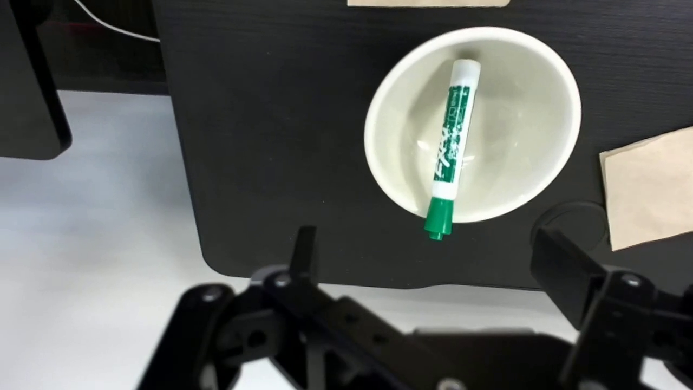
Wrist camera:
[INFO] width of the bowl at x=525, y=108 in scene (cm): 12
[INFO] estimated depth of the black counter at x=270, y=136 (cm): 32
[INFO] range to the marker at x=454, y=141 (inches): 10
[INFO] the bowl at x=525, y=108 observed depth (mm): 264
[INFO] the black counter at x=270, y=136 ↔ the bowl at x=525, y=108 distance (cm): 19
